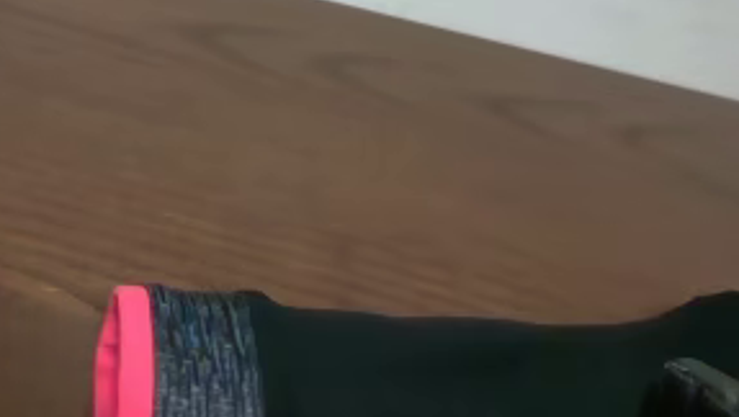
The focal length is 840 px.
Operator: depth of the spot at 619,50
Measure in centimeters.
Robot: Depth: 64.3 centimeters.
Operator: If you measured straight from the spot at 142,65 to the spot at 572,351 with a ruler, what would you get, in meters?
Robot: roughly 0.272 meters
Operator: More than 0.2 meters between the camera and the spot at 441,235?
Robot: Yep.
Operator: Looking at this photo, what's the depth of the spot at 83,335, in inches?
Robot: 12.1 inches, roughly.
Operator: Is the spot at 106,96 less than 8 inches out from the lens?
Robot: Nope.
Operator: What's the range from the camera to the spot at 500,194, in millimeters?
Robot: It's 471 millimeters away.
